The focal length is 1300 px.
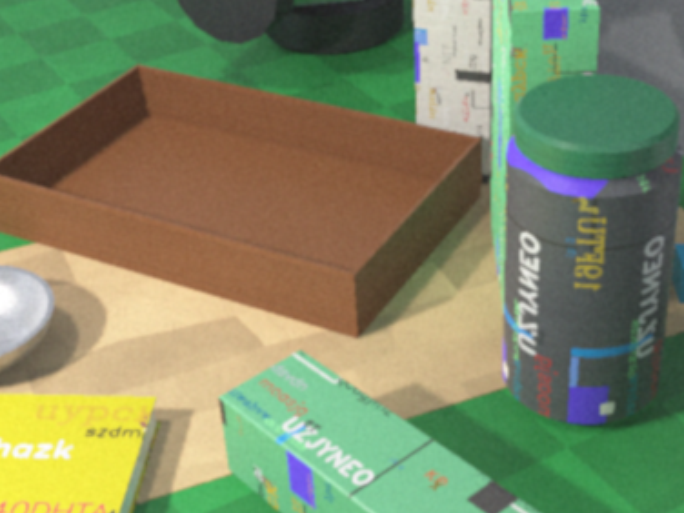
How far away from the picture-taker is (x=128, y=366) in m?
0.63

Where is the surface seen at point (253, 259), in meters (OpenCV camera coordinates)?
(-0.043, 0.001, 0.642)

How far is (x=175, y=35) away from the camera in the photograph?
0.95 metres

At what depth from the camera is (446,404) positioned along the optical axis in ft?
1.94

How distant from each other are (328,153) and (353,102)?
79 mm

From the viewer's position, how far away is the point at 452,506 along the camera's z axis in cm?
47.9

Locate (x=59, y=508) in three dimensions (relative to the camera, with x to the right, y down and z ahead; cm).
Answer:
(-11.4, 10.2, 52.8)

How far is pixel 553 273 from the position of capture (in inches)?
20.82

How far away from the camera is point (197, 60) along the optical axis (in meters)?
0.91

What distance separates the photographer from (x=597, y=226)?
0.51m

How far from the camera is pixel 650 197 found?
1.664 ft
